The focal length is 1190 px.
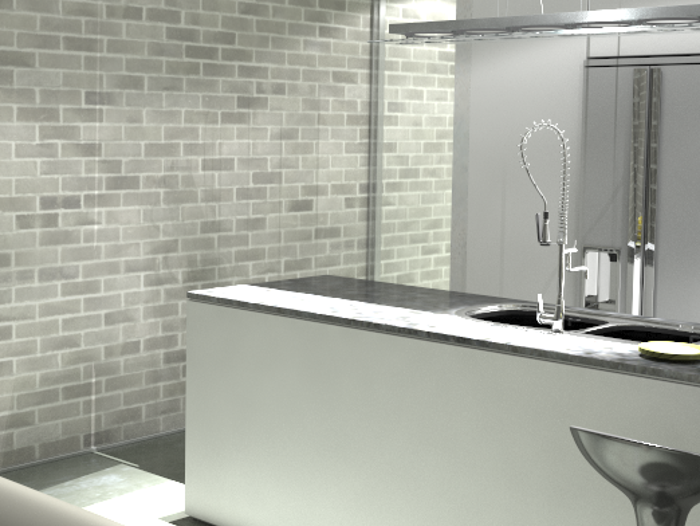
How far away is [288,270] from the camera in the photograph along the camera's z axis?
7111 mm

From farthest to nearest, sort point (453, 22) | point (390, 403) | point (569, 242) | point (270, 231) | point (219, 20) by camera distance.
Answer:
point (270, 231), point (219, 20), point (569, 242), point (453, 22), point (390, 403)

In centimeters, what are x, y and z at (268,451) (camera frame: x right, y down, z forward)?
(-32, 75, 476)

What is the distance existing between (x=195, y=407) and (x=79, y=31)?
203 cm

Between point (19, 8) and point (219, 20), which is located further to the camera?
point (219, 20)

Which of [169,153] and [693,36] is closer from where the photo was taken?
[693,36]

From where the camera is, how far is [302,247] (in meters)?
7.18

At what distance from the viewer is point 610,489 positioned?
380 cm

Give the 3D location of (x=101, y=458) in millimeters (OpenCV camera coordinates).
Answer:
(-1255, 985, 5971)

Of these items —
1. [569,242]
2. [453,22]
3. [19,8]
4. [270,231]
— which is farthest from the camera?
[270,231]

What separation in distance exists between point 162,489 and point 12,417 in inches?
33.0

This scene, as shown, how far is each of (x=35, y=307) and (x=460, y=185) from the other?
2.30 metres

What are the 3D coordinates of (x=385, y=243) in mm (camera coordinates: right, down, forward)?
(220, -125, 7562)

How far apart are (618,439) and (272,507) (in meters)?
2.06

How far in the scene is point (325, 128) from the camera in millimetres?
7249

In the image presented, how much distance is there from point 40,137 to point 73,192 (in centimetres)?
34

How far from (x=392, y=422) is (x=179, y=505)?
1.41 metres

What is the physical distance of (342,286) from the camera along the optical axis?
5.29 meters

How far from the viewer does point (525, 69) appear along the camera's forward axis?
19.9 ft

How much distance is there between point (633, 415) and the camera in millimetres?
3733

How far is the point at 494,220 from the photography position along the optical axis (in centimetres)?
626

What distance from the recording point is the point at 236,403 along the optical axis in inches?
191

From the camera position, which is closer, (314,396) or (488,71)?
(314,396)
